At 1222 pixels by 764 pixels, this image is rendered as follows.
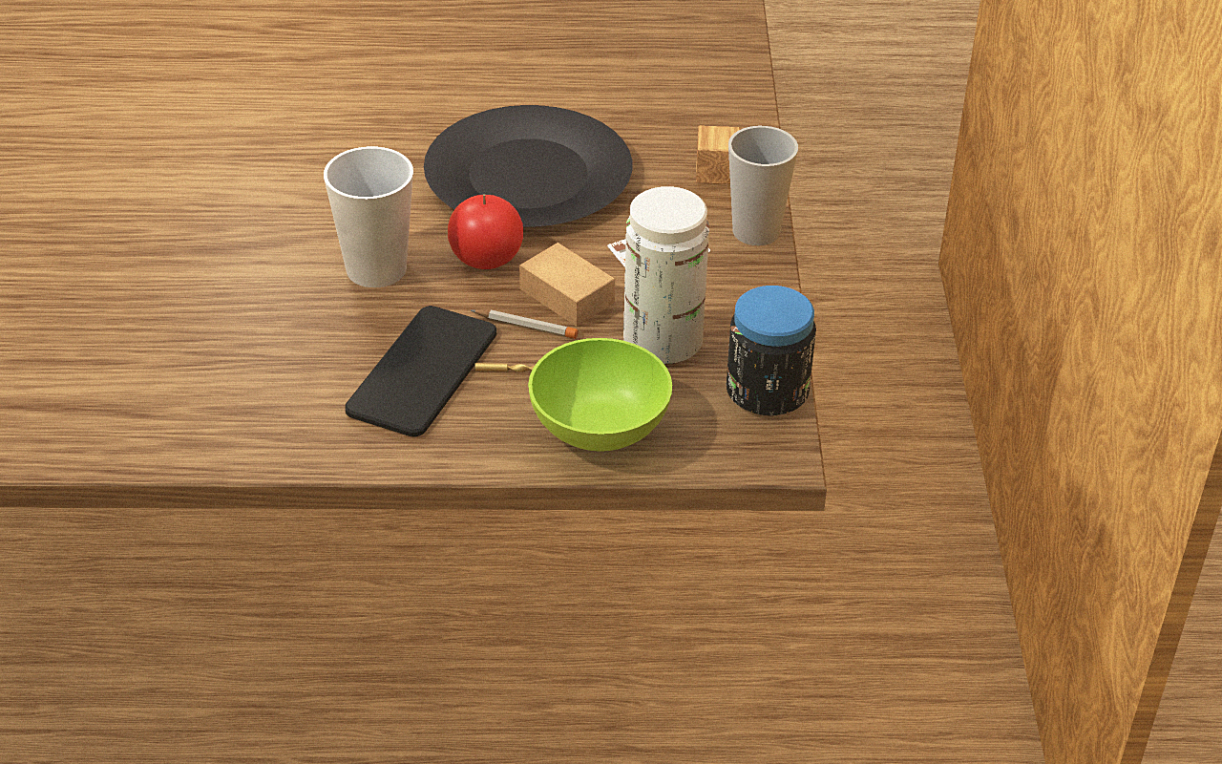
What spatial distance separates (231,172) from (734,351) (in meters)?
0.598

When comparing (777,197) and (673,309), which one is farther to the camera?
(777,197)

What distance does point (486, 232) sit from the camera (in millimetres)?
1824

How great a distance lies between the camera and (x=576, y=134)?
2.023m

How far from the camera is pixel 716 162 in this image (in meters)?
1.960

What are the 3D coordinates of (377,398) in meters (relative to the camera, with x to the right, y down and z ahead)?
(-0.204, 0.015, 1.720)

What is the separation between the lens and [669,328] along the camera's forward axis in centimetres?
173.6

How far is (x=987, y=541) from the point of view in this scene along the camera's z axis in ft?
8.049

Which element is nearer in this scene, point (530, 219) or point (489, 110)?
point (530, 219)

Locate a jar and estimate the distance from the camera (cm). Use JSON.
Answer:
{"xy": [666, 272], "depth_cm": 169.4}

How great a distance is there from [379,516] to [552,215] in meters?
0.688

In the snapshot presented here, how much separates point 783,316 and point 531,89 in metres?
0.551

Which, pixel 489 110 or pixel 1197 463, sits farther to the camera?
pixel 489 110

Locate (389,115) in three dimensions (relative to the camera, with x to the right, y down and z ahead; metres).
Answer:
(-0.233, -0.280, 2.062)

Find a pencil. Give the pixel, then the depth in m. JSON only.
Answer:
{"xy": [529, 323], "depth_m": 1.800}

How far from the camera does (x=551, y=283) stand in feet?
5.933

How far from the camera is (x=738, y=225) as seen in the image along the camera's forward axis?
189.8 cm

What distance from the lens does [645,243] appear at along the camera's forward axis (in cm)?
168.4

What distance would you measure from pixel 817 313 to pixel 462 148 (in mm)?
909
